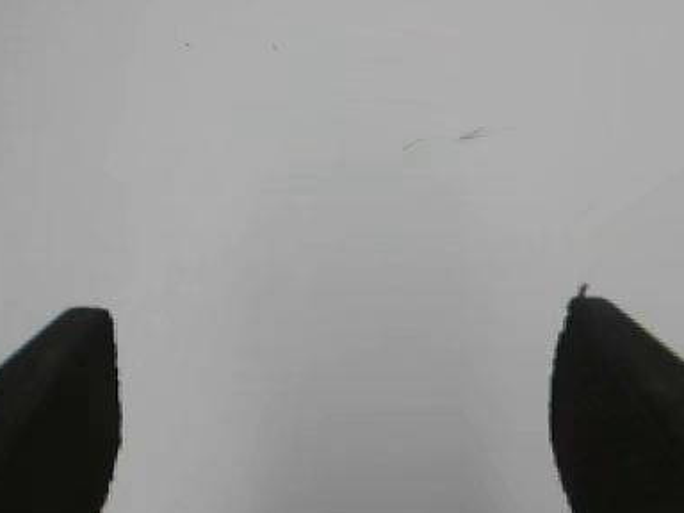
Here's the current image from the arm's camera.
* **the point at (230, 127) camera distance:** 38.6 centimetres.
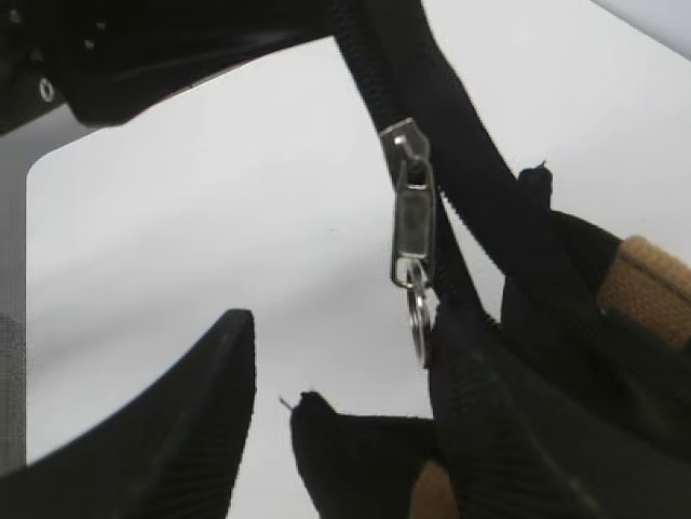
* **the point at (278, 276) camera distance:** 38.5 centimetres.
